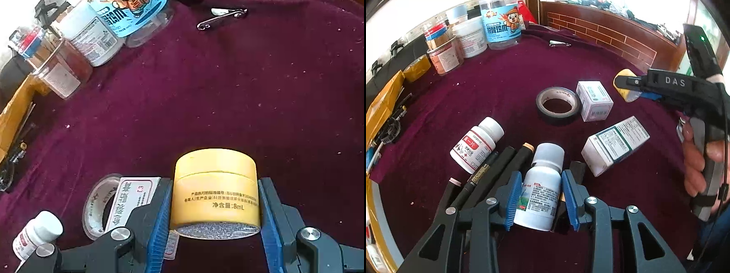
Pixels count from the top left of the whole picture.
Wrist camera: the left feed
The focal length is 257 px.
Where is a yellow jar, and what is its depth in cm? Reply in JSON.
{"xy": [215, 194], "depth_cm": 9.9}
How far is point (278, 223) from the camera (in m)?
0.085
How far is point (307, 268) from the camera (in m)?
0.067
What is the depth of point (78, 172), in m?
0.259
